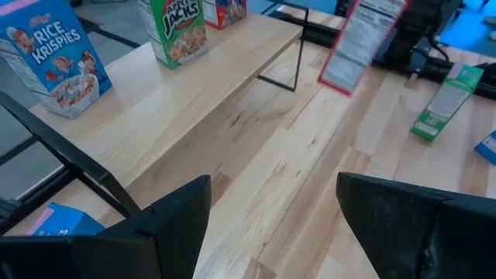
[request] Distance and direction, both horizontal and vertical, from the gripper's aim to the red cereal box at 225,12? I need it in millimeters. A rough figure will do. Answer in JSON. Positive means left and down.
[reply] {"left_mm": 55, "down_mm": -120}
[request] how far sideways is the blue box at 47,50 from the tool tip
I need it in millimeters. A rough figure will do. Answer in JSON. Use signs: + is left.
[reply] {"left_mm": 217}
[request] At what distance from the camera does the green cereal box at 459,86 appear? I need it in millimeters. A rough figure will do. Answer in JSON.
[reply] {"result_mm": 391}
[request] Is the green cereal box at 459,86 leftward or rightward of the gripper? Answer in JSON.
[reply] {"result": "right"}
